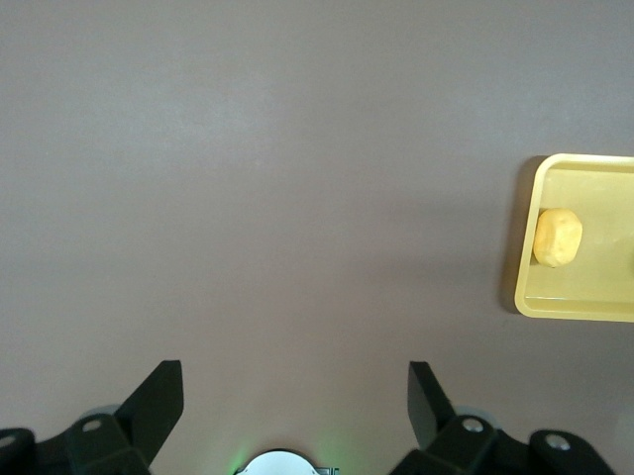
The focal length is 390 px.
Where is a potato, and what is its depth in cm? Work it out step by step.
Position in the image: (560, 230)
Edge pixels: (552, 266), (563, 208)
Span in the image = sqrt((563 - 552)^2 + (266 - 208)^2) = 59 px
Real span ≈ 9.0 cm
Distance = focal length * real span / span in the image = 390 * 9.0 / 59 = 59.5 cm
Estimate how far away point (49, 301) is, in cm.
67.0
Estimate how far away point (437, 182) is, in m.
0.607
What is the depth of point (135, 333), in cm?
67.8
